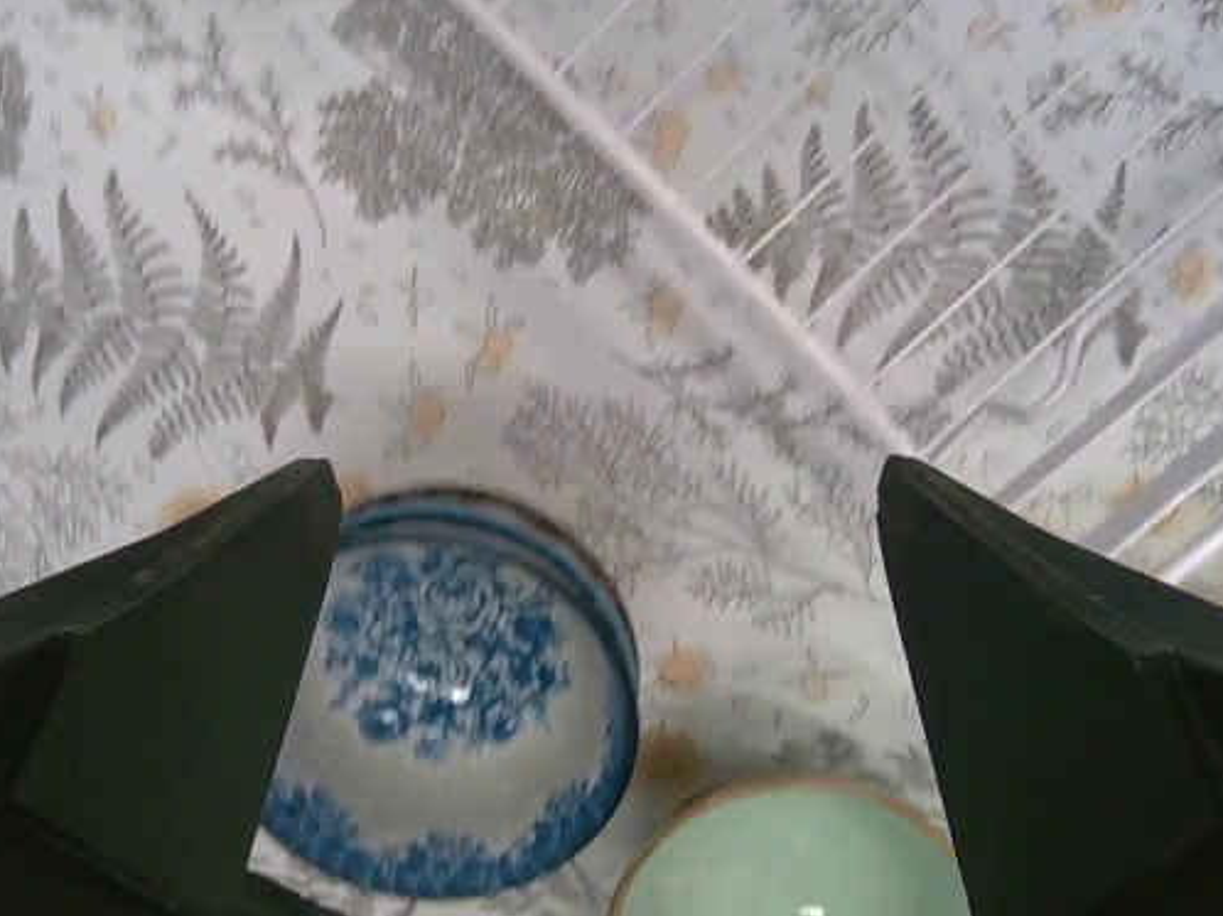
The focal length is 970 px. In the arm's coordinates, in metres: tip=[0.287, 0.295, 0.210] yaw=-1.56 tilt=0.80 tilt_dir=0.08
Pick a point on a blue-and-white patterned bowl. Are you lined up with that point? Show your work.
Blue-and-white patterned bowl: pixel (458, 752)
Spot straight below the gripper: (655, 369)
Error right in the picture ≈ -0.062 m
Error up in the picture ≈ -0.121 m
Picture right, in the arm's axes = (cos(yaw), sin(yaw)) = (cos(-1.56), sin(-1.56)) = (0.011, -1.000)
Picture up, in the arm's axes = (-sin(yaw), cos(yaw)) = (1.000, 0.011)
Move = error right × picture right + error up × picture up = -0.062 × (0.011, -1.000) + (-0.121) × (1.000, 0.011) = (-0.122, 0.061) m
New position = tip + move = (0.287, 0.295) + (-0.122, 0.061) = (0.165, 0.356) m
Distance to move = √((-0.122)² + 0.061²) = 0.136 m
Lined up (within 0.02 m)? 0.136 ≥ 0.02, so no
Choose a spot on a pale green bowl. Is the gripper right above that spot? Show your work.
Pale green bowl: pixel (796, 855)
Spot straight below the gripper: (655, 369)
Error right in the picture ≈ 0.052 m
Error up in the picture ≈ -0.182 m
Picture right, in the arm's axes = (cos(yaw), sin(yaw)) = (cos(-1.56), sin(-1.56)) = (0.011, -1.000)
Picture up, in the arm's axes = (-sin(yaw), cos(yaw)) = (1.000, 0.011)
Move = error right × picture right + error up × picture up = 0.052 × (0.011, -1.000) + (-0.182) × (1.000, 0.011) = (-0.181, -0.054) m
New position = tip + move = (0.287, 0.295) + (-0.181, -0.054) = (0.106, 0.241) m
Distance to move = √((-0.181)² + (-0.054)²) = 0.189 m
Lined up (within 0.02 m)? 0.189 ≥ 0.02, so no
